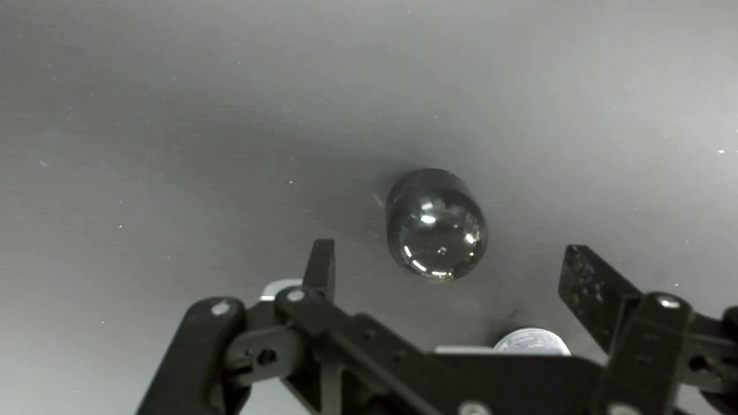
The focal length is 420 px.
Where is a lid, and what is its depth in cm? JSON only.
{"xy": [436, 227], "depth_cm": 20.9}
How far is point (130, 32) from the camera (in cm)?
22.2
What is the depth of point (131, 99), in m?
0.234
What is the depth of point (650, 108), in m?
0.230
